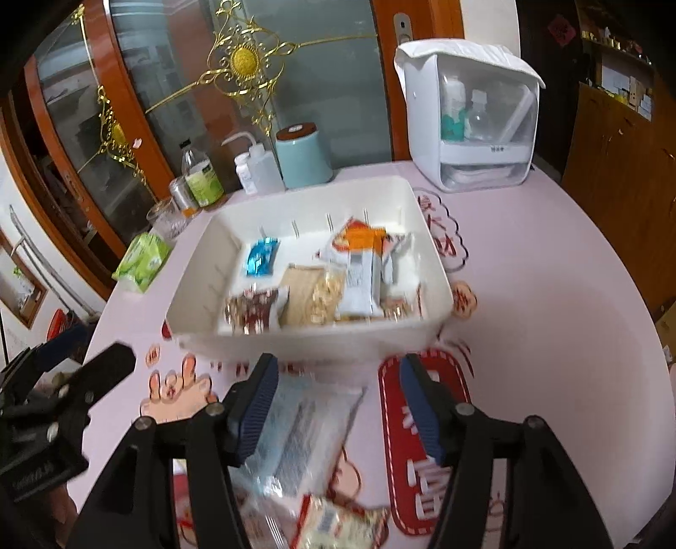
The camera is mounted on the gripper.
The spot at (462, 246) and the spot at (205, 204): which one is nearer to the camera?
spot at (462, 246)
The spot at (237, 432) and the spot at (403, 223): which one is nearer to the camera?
spot at (237, 432)
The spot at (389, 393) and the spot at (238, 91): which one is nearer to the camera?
spot at (389, 393)
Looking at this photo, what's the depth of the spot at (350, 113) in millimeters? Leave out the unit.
492
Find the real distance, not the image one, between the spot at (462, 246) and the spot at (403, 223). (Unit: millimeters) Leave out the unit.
99
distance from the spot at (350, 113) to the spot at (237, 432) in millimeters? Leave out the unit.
622
